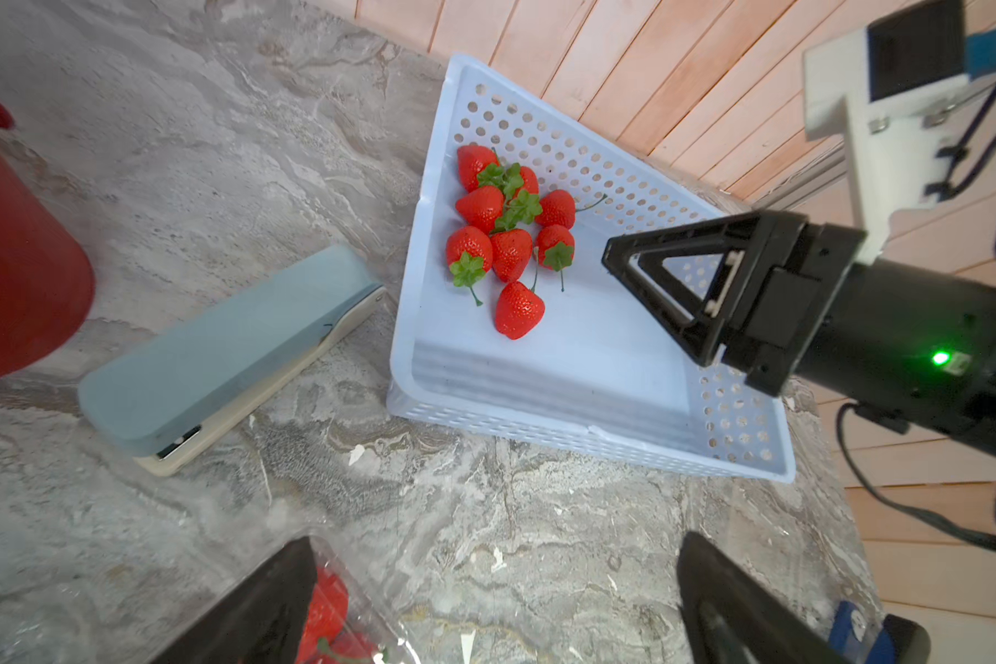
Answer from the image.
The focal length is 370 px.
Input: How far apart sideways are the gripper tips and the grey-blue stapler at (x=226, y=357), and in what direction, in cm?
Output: The sideways correction needed to align the end effector with the grey-blue stapler at (x=226, y=357) is 12.1 cm to the left.
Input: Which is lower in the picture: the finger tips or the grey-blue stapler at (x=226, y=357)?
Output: In the picture, the finger tips appear lower than the grey-blue stapler at (x=226, y=357).
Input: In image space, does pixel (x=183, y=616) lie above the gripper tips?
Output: No.
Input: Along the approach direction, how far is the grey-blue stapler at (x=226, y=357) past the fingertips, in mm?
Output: Depth-wise, along the approach, the grey-blue stapler at (x=226, y=357) lies in front of the fingers by 85 mm.
